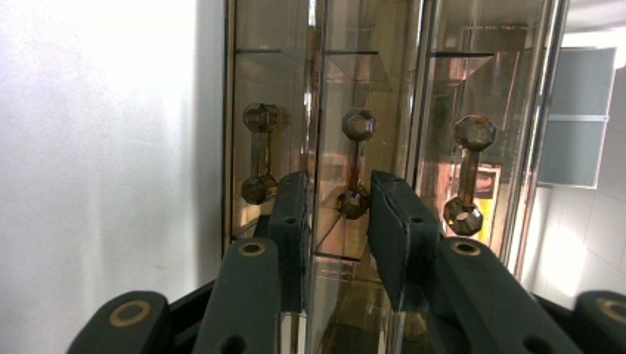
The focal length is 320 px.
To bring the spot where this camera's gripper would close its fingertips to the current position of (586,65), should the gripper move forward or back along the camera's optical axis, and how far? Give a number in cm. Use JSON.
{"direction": "forward", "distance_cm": 142.6}

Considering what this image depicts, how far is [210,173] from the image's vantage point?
0.383 ft

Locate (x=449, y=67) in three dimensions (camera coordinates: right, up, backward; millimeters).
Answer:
(42, 33, -97)

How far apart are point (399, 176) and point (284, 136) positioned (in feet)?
0.139

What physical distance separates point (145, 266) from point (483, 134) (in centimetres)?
10.2

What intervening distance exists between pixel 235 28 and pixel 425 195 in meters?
0.087

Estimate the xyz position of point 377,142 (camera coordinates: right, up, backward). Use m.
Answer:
(0.019, 0.010, -0.093)

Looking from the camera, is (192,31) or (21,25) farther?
(192,31)

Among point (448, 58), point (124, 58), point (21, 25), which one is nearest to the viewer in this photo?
point (21, 25)

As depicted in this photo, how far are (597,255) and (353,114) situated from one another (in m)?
2.106

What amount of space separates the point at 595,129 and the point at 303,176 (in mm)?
1998

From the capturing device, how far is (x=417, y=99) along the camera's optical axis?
0.102m

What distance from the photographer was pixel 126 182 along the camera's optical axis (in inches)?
3.20

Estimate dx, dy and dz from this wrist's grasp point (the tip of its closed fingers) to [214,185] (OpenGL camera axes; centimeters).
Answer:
(-4.5, 0.3, -0.8)

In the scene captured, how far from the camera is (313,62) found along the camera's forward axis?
0.109m

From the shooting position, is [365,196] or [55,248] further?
[365,196]

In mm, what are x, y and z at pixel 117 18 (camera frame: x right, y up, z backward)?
(-45, 37, -74)

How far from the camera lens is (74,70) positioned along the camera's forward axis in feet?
0.217

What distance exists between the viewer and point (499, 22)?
0.092 metres

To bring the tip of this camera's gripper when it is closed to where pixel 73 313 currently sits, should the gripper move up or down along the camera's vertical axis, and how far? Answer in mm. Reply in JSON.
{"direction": "down", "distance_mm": 24}

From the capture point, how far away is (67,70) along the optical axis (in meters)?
0.065

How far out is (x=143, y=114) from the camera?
8.5 centimetres

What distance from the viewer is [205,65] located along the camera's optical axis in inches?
4.22

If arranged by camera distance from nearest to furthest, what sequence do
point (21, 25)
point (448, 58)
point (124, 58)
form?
point (21, 25) < point (124, 58) < point (448, 58)

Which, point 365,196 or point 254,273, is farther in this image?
point 365,196

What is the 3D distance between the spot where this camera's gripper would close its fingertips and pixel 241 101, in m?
0.049
